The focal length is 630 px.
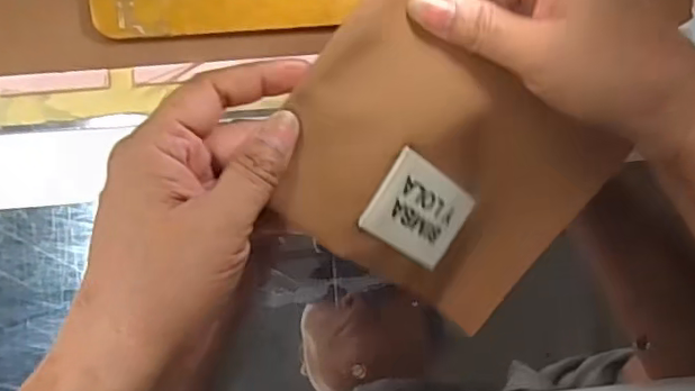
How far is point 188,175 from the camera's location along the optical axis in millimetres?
246

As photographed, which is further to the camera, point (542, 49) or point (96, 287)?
point (542, 49)

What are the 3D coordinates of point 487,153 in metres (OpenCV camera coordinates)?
(0.068, -0.020, 0.304)

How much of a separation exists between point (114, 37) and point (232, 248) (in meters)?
0.17

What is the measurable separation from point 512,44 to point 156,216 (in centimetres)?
15.8

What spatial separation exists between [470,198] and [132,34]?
0.20m

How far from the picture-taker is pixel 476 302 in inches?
13.36

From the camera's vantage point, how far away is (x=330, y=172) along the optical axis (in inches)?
10.90

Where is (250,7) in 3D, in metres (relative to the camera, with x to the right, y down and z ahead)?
(-0.051, -0.100, 0.340)

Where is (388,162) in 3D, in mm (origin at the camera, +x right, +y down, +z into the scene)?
(19, -15, 280)

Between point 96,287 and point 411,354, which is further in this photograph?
point 411,354

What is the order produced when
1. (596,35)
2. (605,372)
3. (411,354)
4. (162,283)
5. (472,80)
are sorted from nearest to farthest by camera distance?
(162,283)
(596,35)
(472,80)
(605,372)
(411,354)

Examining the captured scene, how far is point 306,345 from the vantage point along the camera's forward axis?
2.407 ft

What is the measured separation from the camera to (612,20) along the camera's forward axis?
9.65 inches

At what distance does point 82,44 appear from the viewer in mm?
344

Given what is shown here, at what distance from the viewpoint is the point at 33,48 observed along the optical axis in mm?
345

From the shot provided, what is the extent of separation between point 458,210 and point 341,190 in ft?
0.22

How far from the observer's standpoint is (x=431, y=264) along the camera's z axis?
313 millimetres

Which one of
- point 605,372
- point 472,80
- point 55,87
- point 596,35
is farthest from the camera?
point 605,372

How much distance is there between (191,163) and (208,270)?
0.05 metres

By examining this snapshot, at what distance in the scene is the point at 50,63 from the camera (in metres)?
0.35

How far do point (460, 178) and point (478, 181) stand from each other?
0.039 ft

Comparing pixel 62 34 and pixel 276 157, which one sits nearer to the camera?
pixel 276 157
